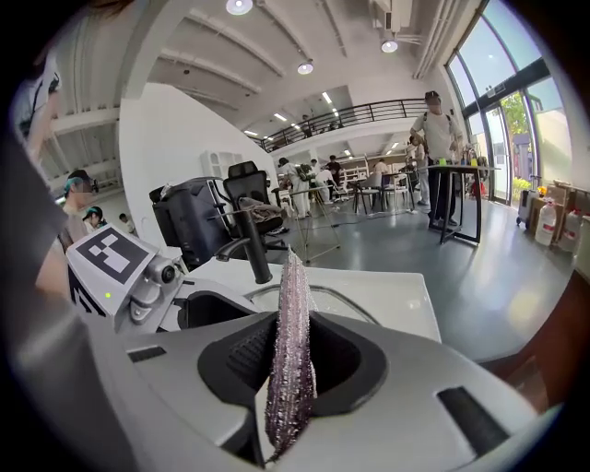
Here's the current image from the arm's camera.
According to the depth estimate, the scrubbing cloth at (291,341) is 0.07 m from the camera.
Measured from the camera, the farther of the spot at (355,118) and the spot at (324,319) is the spot at (355,118).
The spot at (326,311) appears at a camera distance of 0.21 m.
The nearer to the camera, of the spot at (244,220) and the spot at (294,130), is the spot at (244,220).
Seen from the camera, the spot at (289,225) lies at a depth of 2.77 m.
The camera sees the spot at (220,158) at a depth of 2.38 m.
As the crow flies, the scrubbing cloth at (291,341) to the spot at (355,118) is 6.64 m.
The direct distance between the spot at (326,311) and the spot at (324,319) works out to 0.16 m.
